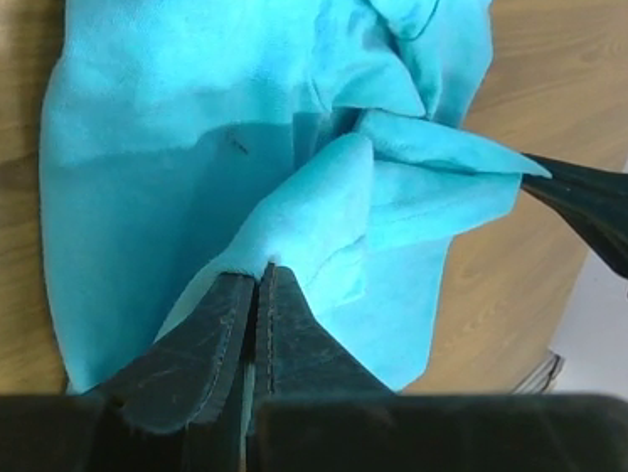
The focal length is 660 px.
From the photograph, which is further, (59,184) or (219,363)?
(59,184)

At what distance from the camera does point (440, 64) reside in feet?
0.86

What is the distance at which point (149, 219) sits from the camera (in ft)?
0.60

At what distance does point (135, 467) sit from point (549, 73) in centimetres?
42.2

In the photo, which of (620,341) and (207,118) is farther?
(620,341)

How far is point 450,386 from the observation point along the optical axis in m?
0.56

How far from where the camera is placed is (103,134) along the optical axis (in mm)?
160

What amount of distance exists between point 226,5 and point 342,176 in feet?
0.21

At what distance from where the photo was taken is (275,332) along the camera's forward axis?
0.327 ft

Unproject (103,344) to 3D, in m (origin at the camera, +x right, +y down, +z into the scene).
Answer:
(-0.062, 0.032, 0.191)

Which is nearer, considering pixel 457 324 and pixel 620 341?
pixel 457 324

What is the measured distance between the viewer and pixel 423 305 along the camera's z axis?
33.7cm

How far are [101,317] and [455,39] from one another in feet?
0.58

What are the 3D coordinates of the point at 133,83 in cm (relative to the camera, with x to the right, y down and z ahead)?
(-4.4, -3.7, 15.6)

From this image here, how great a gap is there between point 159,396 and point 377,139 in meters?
0.18

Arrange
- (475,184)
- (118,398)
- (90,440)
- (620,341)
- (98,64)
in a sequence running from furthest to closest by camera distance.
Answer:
(620,341) → (475,184) → (98,64) → (118,398) → (90,440)

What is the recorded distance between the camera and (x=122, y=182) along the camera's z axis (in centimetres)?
17.1

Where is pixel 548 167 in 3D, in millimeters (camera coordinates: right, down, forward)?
(102, -30, 290)

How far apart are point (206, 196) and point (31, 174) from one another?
0.05m

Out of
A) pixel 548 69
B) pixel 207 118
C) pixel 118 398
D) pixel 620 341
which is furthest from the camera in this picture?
pixel 620 341

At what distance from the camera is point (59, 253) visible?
0.17 meters

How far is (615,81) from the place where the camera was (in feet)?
1.78

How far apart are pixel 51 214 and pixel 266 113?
0.234 feet
